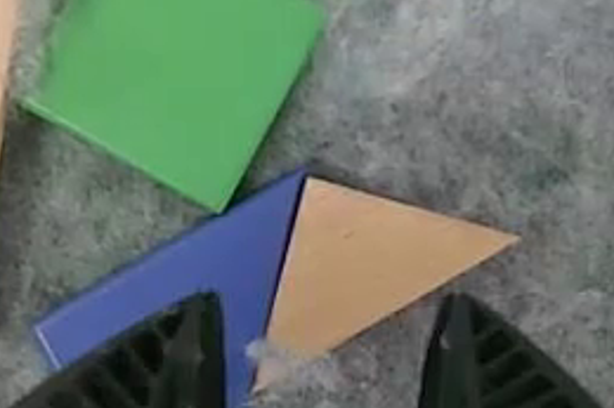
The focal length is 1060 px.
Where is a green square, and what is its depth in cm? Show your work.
Position in the image: (178, 48)
Edge pixels: (71, 0), (277, 112)
Span in the image = √((277 − 71)² + (112 − 0)²) = 234 px
Physical span ≈ 3.5 cm
Distance = focal length × physical span / span in the image = 1060 × 3.5 / 234 = 15.9 cm
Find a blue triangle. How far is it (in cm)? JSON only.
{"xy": [232, 255], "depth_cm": 16.2}
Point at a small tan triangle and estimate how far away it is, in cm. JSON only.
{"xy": [367, 255], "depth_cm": 16.5}
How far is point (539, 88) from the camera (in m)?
0.176
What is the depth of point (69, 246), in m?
0.165
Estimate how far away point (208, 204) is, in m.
0.162
